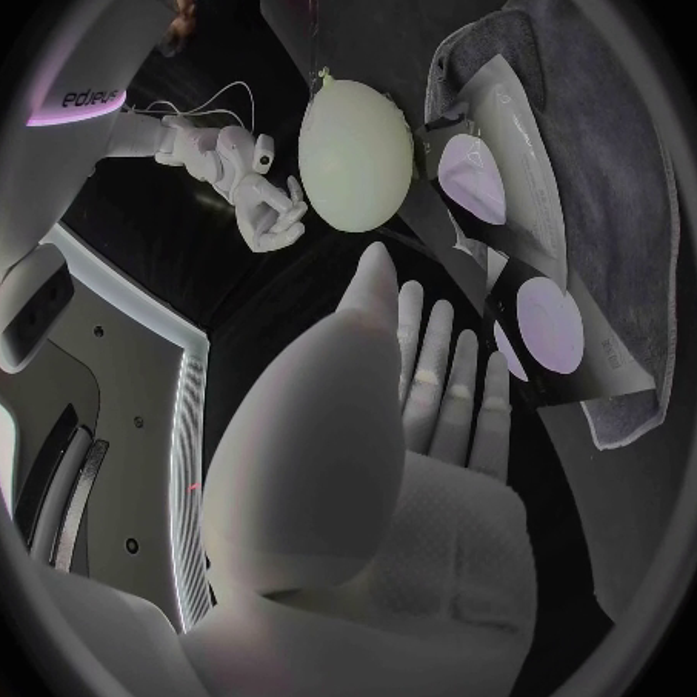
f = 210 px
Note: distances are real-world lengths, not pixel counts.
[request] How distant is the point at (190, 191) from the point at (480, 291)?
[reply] 145.0 cm
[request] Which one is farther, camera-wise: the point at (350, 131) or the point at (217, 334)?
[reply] the point at (217, 334)
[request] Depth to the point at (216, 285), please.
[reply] 133.3 cm
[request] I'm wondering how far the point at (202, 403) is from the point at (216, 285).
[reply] 70.4 cm
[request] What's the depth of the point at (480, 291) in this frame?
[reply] 28.2 cm
